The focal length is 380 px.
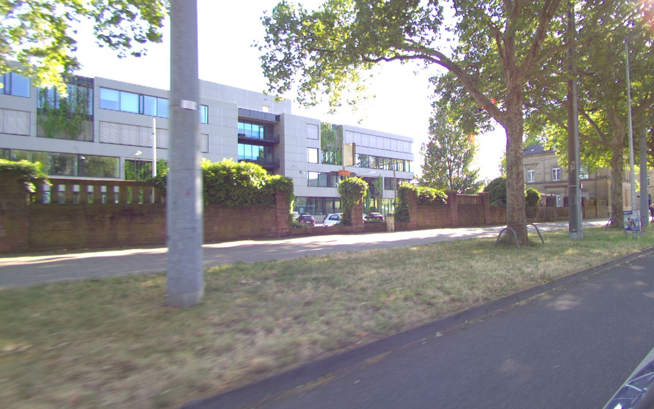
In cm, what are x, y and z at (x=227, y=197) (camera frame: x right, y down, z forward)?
(-410, -28, 1562)

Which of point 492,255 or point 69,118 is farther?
point 69,118

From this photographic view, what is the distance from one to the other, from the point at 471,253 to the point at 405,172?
218 ft

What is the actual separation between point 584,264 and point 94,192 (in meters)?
14.5

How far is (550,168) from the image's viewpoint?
5595 cm

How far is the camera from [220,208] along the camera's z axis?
1544 cm

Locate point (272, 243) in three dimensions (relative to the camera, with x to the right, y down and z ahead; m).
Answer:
(-2.11, 1.43, 14.57)

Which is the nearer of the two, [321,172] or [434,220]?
[434,220]

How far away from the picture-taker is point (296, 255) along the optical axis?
10.9 m

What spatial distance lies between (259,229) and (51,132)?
35.9 meters

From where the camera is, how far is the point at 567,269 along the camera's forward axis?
761 cm

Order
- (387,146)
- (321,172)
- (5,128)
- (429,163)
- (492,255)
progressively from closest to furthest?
(492,255) → (5,128) → (429,163) → (321,172) → (387,146)

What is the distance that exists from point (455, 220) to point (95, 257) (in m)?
21.8

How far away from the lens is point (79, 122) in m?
41.6

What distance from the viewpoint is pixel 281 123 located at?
58.4 metres

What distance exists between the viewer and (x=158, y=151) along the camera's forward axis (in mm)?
46398

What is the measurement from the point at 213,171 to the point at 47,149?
34.6 m

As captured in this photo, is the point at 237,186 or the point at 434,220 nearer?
the point at 237,186

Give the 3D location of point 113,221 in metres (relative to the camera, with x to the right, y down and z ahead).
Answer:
(-7.30, 0.56, 13.04)

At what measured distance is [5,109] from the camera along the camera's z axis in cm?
3759

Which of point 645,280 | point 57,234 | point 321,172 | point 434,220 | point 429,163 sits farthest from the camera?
point 321,172

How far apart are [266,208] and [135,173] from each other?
35.3m

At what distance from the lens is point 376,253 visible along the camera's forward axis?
11.4 m
